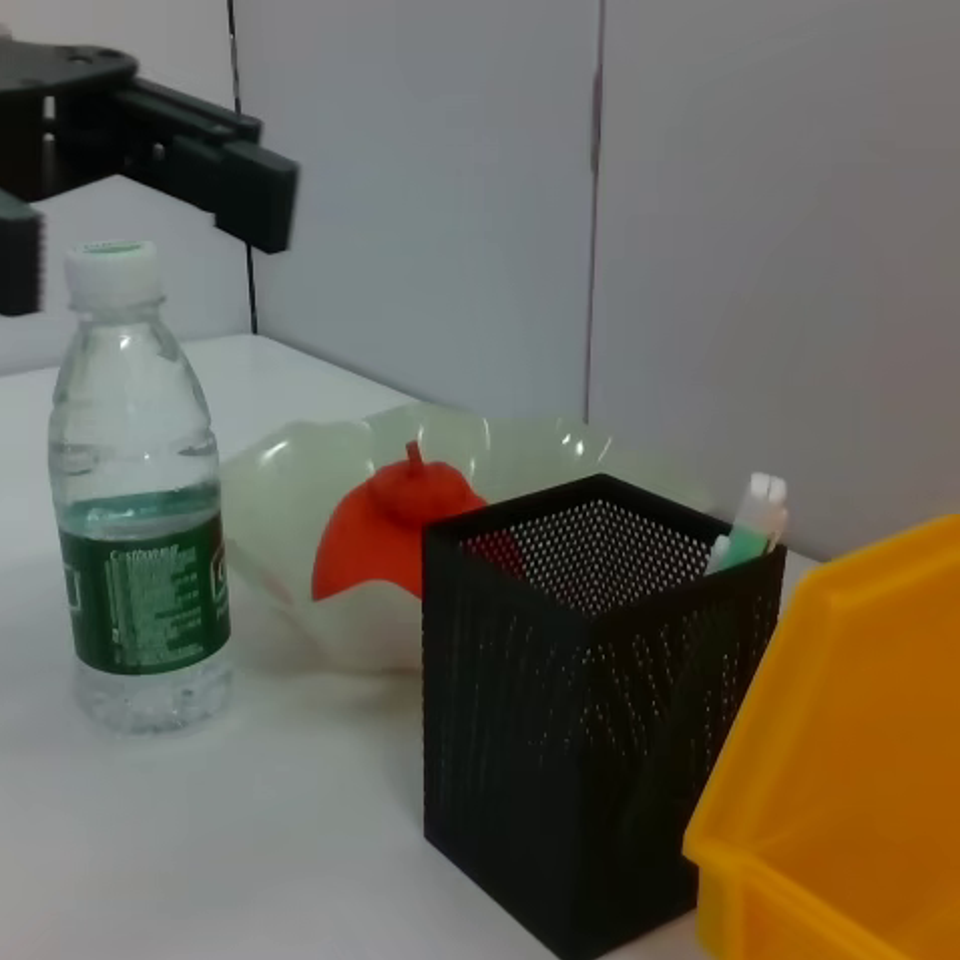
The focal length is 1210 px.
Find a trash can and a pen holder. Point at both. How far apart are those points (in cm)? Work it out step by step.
Trash can: at (860, 806), depth: about 30.9 cm
Pen holder: at (589, 703), depth: about 30.3 cm
Difference across the image: about 7.4 cm
Depth difference = 30.9 - 30.3 = 0.6 cm
Total distance = sqrt(difference across the image^2 + depth difference^2) = sqrt(7.4^2 + 0.6^2) = 7.4 cm
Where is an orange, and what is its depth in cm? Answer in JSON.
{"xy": [382, 531], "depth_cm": 48.8}
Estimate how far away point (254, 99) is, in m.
0.913
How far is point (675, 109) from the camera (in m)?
0.575
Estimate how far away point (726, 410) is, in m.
0.592
